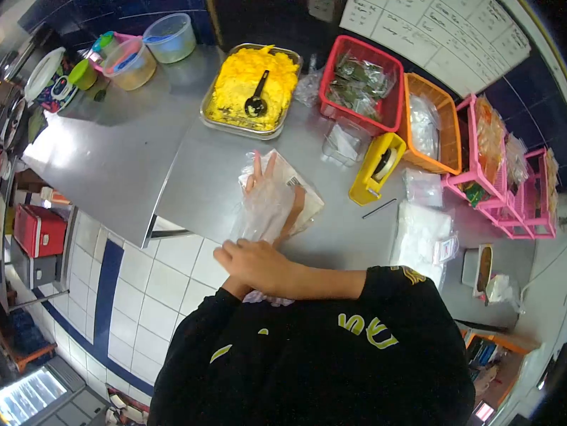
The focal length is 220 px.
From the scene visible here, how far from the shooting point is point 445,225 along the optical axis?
1.794 ft

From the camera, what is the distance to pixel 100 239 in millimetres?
1238

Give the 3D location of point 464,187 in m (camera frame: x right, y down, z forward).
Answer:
(0.600, -0.079, 0.529)

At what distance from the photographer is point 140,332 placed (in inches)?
51.16

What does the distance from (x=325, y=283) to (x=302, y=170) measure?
0.350m

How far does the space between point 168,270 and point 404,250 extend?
1.413 metres

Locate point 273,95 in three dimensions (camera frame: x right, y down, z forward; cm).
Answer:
(-2.0, -30.1, 50.4)

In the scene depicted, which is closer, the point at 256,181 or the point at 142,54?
the point at 256,181

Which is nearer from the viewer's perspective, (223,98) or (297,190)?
(297,190)

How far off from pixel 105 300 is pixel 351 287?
6.355 ft

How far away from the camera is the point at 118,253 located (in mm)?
1250

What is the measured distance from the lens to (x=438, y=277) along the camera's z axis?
0.538m

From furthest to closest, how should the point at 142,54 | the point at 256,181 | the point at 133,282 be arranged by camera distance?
the point at 133,282
the point at 142,54
the point at 256,181

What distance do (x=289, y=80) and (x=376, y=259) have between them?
52.5 centimetres

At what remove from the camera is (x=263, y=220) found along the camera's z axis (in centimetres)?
37.1

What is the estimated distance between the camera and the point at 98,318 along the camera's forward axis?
1.249 m

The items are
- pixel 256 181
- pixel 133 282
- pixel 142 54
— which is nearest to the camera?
pixel 256 181

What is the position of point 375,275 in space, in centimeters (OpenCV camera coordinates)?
(14.8, 9.8, 31.6)

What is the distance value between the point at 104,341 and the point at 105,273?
77.7cm

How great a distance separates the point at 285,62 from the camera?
0.506 metres

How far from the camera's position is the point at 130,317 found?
4.218ft

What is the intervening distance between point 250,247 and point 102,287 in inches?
71.22
